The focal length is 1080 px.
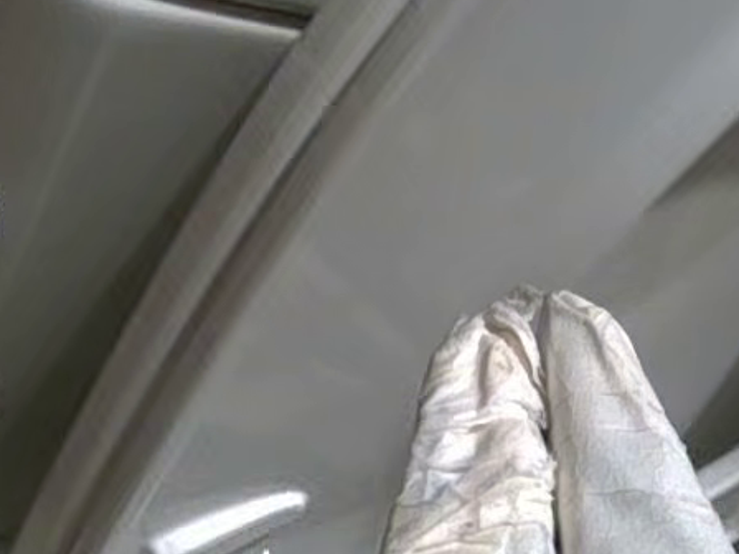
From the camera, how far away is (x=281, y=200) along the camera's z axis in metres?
0.206

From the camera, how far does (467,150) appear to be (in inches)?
8.15

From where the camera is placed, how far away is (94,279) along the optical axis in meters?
0.278

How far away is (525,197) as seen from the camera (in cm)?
22.4

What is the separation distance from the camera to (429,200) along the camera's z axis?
213mm

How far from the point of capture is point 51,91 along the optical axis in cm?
22.4

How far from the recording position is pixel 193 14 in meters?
0.212

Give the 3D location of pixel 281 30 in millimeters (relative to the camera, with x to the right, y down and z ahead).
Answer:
(-17, -49, 222)

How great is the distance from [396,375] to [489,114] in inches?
3.01

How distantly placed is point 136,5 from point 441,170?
0.064 meters

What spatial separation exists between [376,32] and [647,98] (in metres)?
0.061

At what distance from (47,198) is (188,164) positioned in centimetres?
3.2

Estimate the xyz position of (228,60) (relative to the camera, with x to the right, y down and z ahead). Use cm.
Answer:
(-2.8, -4.3, 22.3)

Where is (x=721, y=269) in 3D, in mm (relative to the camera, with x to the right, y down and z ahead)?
(134, -2, 402)

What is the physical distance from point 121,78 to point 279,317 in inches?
2.21

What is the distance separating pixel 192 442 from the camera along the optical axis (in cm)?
24.1

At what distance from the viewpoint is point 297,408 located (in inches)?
9.78
